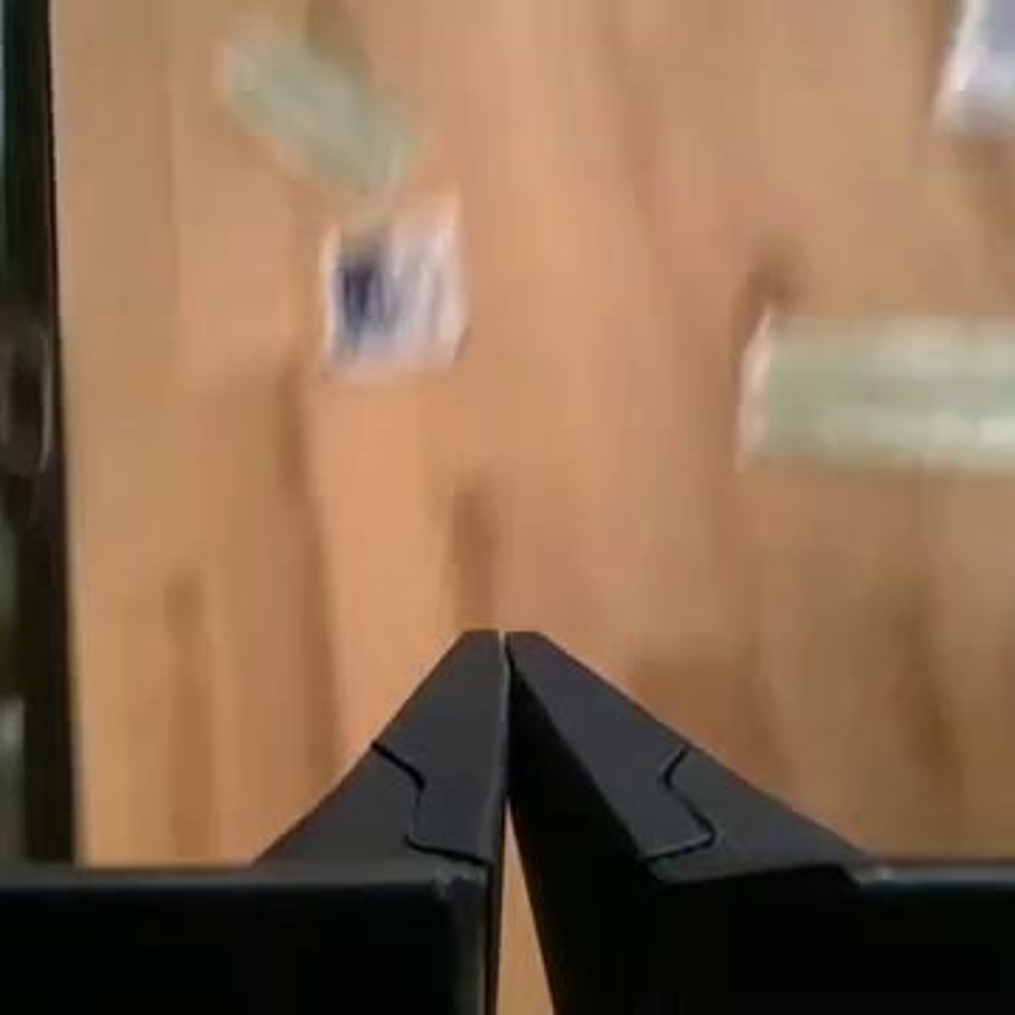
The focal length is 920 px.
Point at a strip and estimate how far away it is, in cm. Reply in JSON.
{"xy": [912, 390], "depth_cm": 26.7}
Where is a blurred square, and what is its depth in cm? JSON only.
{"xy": [396, 283], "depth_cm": 31.4}
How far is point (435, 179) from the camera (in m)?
0.319
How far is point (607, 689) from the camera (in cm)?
8.7
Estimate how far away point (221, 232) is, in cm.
33.5
